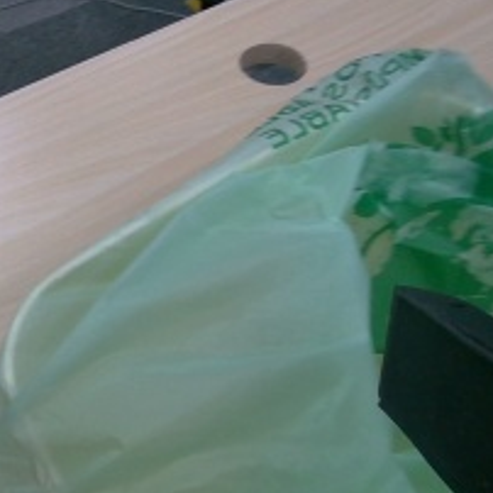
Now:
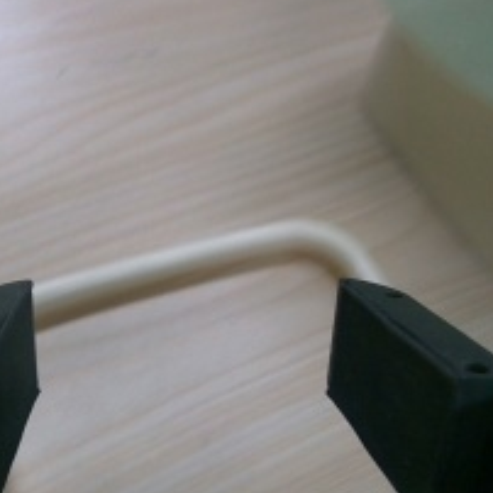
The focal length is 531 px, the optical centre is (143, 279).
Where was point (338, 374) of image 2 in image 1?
on the gripper
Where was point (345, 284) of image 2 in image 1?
on the gripper
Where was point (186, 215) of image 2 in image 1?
out of view
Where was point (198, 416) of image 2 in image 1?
out of view
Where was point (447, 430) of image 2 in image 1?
on the gripper
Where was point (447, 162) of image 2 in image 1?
out of view
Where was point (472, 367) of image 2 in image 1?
on the gripper
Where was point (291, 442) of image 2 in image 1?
out of view
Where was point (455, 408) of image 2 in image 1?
on the gripper
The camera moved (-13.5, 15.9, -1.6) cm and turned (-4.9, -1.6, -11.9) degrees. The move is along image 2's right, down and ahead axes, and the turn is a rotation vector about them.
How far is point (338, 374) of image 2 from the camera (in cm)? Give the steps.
In image 1: it moves with the camera, so can't triangulate
Depth by eye ~ 10.5 cm
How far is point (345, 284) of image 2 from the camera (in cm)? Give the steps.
In image 1: it moves with the camera, so can't triangulate
Depth by eye ~ 10.1 cm
